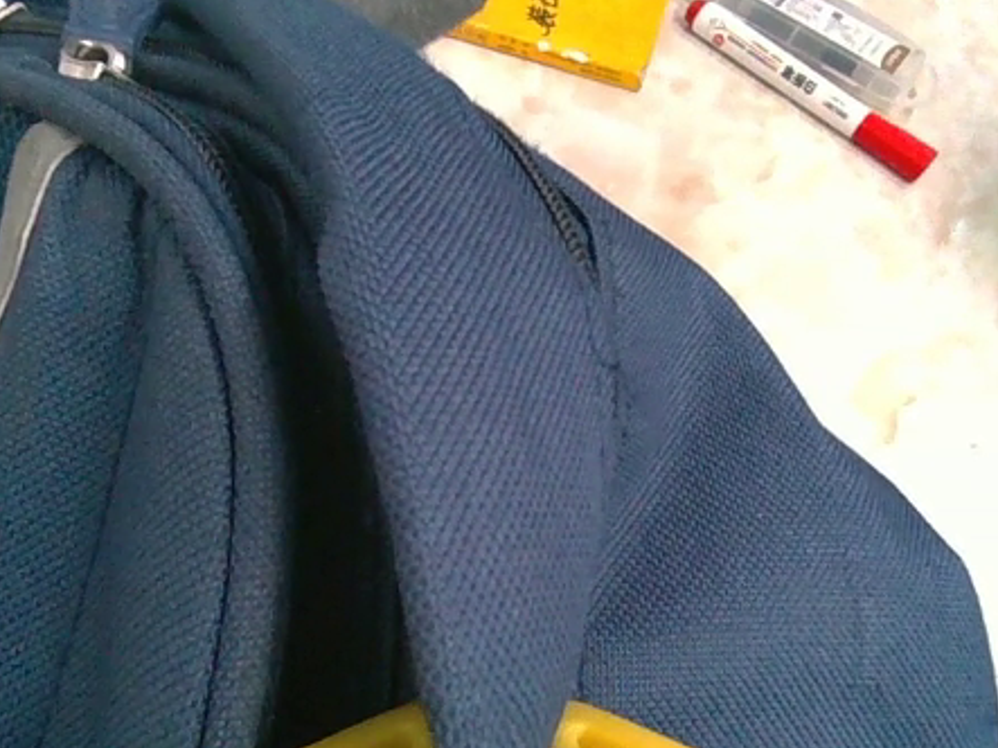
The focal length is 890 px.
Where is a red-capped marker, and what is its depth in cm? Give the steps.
Pixel: (715, 25)
Edge pixels: (687, 7), (924, 168)
Apparent span = √((924 - 687)² + (168 - 7)²) = 287 px
Real span ≈ 14.4 cm
Depth = focal length × real span / apparent span = 890 × 14.4 / 287 = 44.7 cm
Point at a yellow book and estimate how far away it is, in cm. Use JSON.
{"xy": [580, 5], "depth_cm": 44.5}
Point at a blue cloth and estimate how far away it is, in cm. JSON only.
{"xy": [334, 442], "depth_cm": 9.1}
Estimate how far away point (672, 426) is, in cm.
11.3
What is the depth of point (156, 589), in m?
0.081
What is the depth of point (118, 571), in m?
0.086
